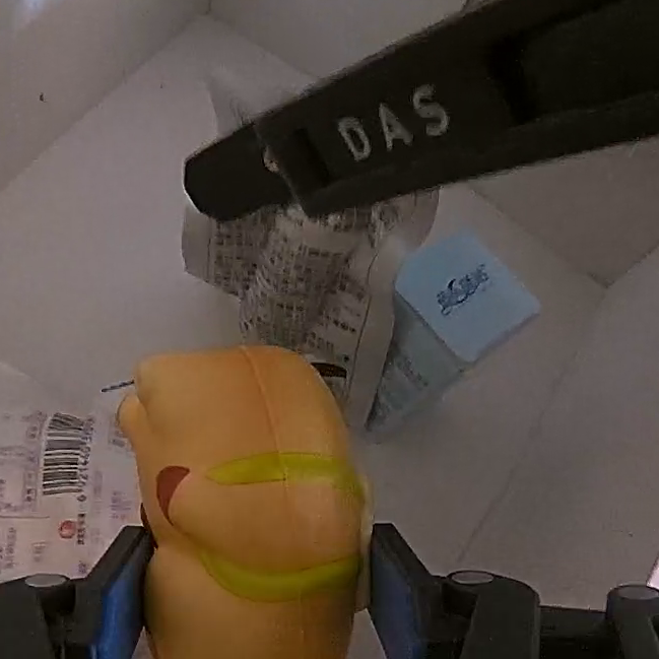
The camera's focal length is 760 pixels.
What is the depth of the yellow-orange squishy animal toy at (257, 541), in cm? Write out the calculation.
Real span: about 3.6 cm
Edge pixels: (153, 555), (369, 526)
Span in pixels = sqrt((369 - 153)^2 + (555 - 526)^2) = 218 px
Depth = focal length * real span / span in pixels = 760 * 3.6 / 218 = 12.6 cm
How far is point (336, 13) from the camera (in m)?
0.249
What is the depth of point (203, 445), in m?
0.120
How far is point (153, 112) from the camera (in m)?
0.270
